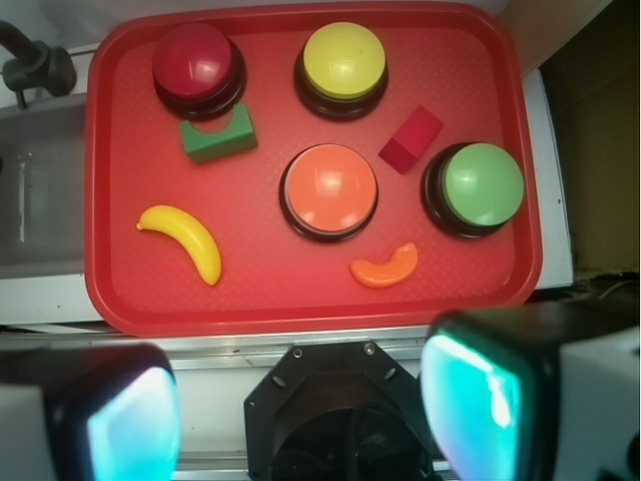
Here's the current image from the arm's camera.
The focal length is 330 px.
**How much distance separates the camera from the point at (340, 289)? (Unit: cm)**
29.1 cm

**What's the depth of the point at (84, 164) in this frame? (Unit: cm)**
29.8 cm

**What's the straight distance from the point at (15, 332) over to the point at (84, 164)? (Unit: cm)**
17.1 cm

**I'd like the distance from the camera to the point at (334, 201). (Unit: cm)**
26.3 cm

**How distant is the point at (451, 25) from the point at (340, 289)? (Unit: cm)**
27.8 cm

